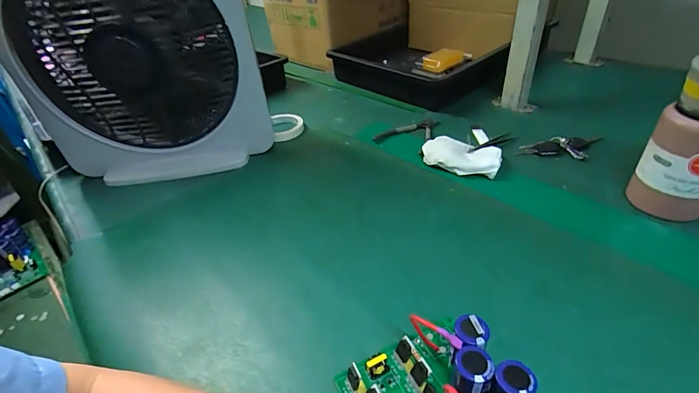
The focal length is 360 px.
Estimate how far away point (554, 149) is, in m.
0.625
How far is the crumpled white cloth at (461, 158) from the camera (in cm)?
62.2
